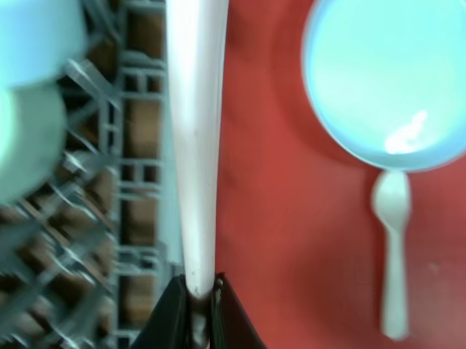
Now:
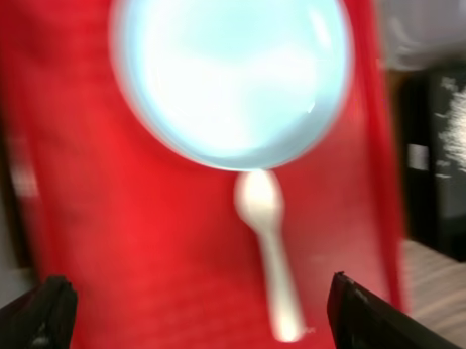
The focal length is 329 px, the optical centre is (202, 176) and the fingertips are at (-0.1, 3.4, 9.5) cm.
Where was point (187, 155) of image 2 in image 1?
[337, 140]
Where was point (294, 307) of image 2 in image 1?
[403, 306]
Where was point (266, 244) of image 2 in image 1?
[390, 241]
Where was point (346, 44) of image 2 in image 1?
out of view
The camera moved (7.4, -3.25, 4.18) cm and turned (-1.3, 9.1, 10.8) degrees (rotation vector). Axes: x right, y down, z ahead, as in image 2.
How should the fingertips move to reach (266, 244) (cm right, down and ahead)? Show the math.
Same point in image 1: (390, 241)
Lens distortion: small
Without the rotation = (390, 241) rotated by (1.3, -9.1, -10.8) degrees = (333, 200)
Shift in x = 333 − 266 = 67 px
Pixels from centre = 333 − 202 = 131 px
Depth = (focal length × move right − pixels from centre × move ahead) / shift = (329 × 7.4 − 131 × 4.18) / 67 = (2434.6 − 547.58) / 67 = 1887.02 / 67 = 28.2 cm
Right of the camera = (x − centre x) × depth / focal length = (266 − 202) × 28.2 / 329 = 5.5 cm
Down from the camera = (y − centre y) × depth / focal length = (244 − 176) × 28.2 / 329 = 5.8 cm
From the fingertips = (right, down, depth) − fingertips = (5.5, 5.8, 28.2) − (-0.1, 3.4, 9.5) = (5.6, 2.4, 18.7) cm
If I closed now, would that point be between the fingertips? no
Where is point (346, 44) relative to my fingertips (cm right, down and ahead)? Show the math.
Same point in image 1: out of view, so can't triangulate
Estimated depth ≈ 26.5 cm
Right of the camera = (x − centre x) × depth / focal length = (346 − 202) × 26.5 / 329 = 11.6 cm
Down from the camera = (y − centre y) × depth / focal length = (44 − 176) × 26.5 / 329 = -10.6 cm
From the fingertips = (right, down, depth) − fingertips = (11.6, -10.6, 26.5) − (-0.1, 3.4, 9.5) = (11.7, -14.0, 17.0) cm
If I closed now, would that point be between the fingertips? no
